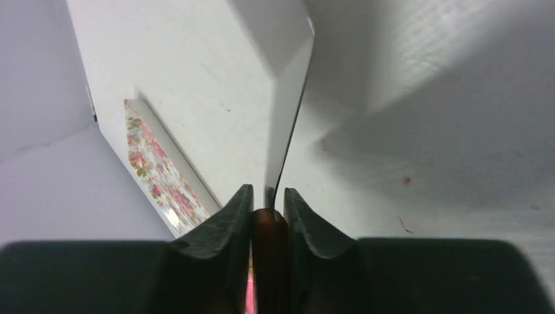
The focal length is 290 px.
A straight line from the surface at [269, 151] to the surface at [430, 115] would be 11.3 cm long.
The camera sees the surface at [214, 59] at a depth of 19.1 cm.
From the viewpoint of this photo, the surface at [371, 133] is 12.7 cm away.
